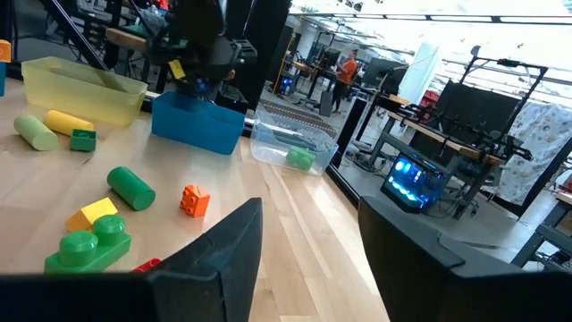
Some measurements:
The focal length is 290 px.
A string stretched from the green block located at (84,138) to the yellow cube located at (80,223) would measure 19.8 centimetres.
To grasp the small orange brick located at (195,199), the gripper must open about 3.4 centimetres.
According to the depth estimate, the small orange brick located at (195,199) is 37.5 centimetres from the camera.
